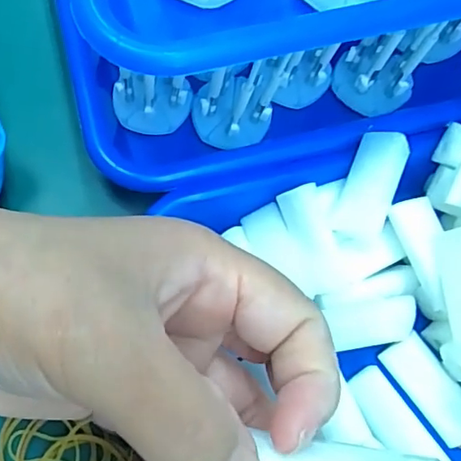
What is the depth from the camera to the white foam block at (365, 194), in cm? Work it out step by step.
Edge pixels: (389, 132), (349, 243)
Physical size across the view ≈ 5.1 cm
Apparent size = √((389 - 349)² + (243 - 132)²) = 118 px
Focal length ≈ 540 px
Depth = focal length · physical size / apparent size = 540 · 5.1 / 118 = 23.3 cm
